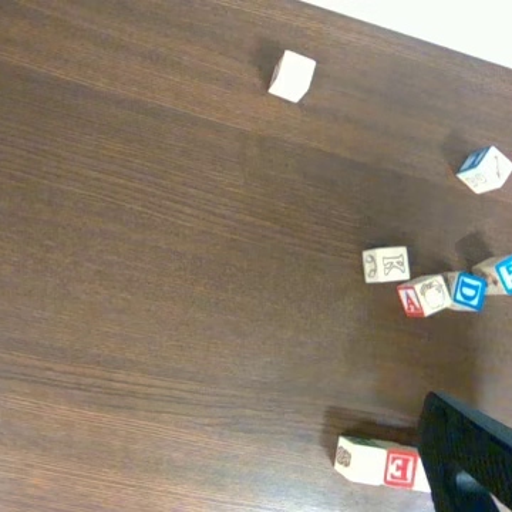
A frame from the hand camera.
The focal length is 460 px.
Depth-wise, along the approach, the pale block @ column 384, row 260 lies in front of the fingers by 301 millimetres.
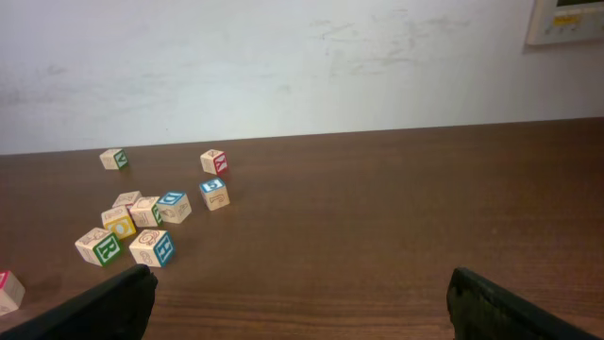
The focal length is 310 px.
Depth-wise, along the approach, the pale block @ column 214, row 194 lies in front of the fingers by 299 millimetres.
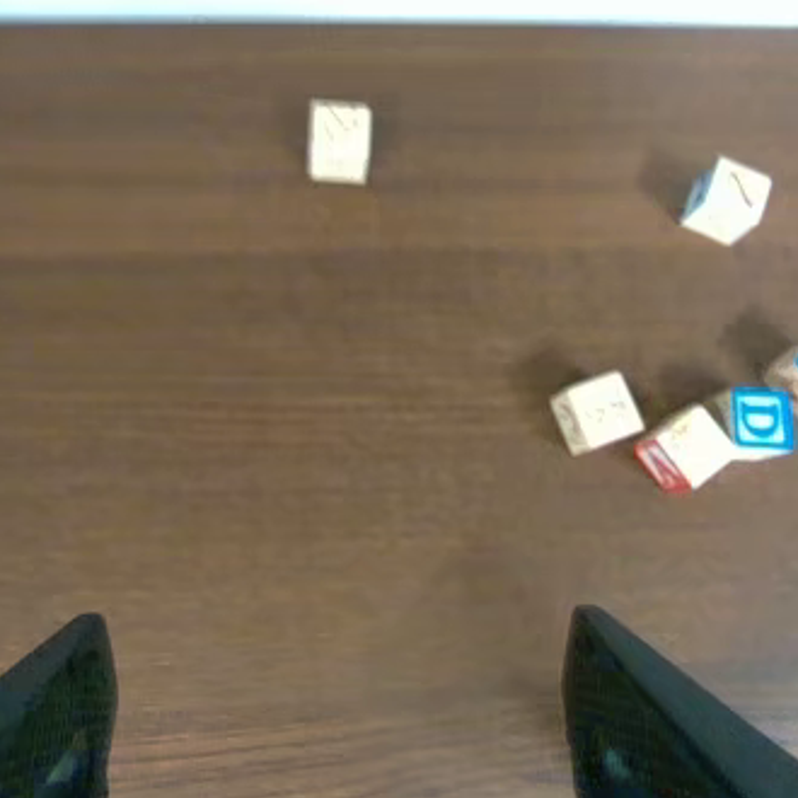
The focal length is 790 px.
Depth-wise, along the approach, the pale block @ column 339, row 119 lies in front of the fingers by 360 millimetres.
